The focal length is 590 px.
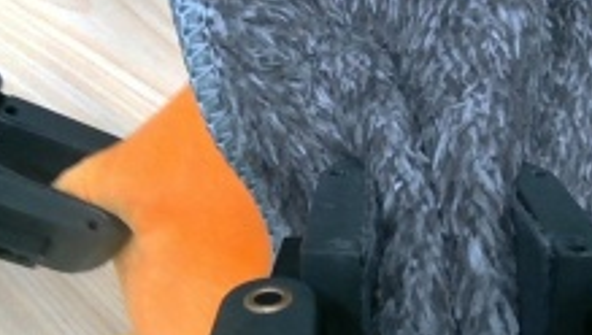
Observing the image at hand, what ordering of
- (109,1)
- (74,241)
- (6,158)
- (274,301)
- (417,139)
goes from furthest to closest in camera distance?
(109,1) > (6,158) > (74,241) > (417,139) > (274,301)

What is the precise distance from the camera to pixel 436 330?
0.265ft

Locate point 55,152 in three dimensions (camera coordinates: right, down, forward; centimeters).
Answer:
(-6.0, -0.4, 15.8)

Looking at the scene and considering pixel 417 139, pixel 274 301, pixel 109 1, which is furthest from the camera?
pixel 109 1

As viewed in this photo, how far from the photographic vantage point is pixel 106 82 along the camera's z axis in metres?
0.276

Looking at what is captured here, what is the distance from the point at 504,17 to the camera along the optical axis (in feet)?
0.316

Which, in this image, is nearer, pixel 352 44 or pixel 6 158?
pixel 352 44

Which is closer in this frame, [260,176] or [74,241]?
[260,176]

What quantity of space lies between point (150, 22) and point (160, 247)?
19.2 centimetres

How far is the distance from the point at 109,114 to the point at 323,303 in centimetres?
21.2

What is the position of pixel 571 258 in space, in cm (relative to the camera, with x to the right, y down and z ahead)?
(3.5, 1.1, 7.0)

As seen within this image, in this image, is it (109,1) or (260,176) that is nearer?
(260,176)

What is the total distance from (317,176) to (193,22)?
3.3cm

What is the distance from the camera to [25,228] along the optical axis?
0.140 metres

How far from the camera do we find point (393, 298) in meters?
0.083

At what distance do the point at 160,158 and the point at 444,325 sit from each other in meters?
0.070

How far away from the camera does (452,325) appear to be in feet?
0.270

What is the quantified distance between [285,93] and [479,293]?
0.146 ft

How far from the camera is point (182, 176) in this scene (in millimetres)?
123

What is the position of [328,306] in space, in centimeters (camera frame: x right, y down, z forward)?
(0.4, 1.8, 7.5)

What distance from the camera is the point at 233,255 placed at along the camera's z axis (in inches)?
4.75

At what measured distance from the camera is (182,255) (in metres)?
0.122
